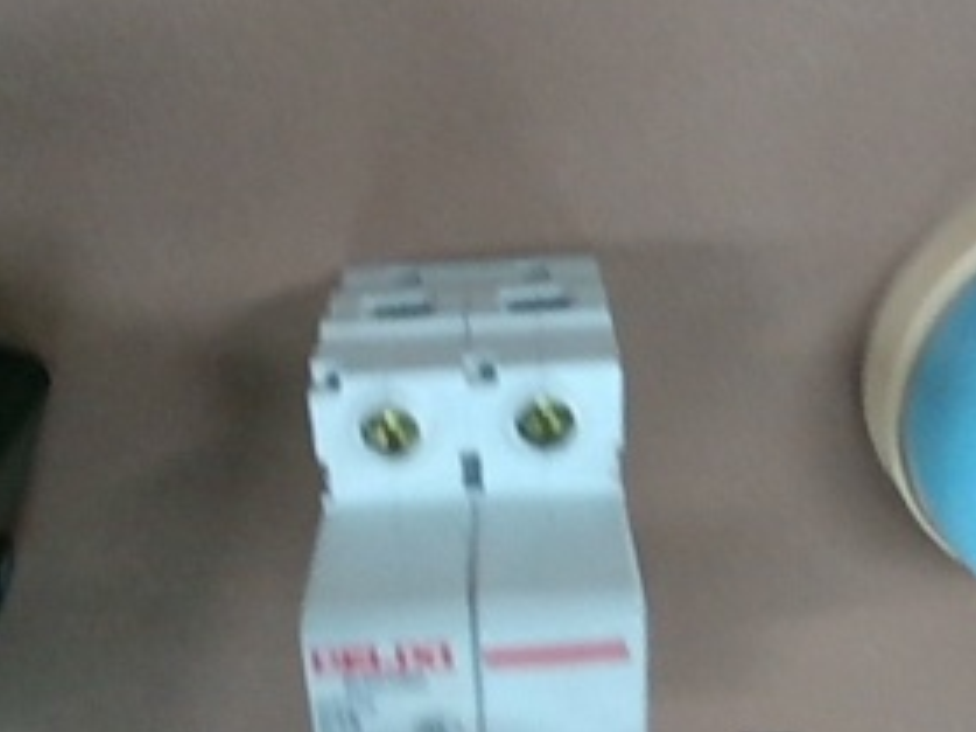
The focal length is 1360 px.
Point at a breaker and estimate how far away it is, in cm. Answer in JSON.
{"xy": [477, 611], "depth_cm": 14.2}
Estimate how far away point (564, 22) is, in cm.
18.2
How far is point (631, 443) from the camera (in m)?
0.20
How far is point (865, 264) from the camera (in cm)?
19.6
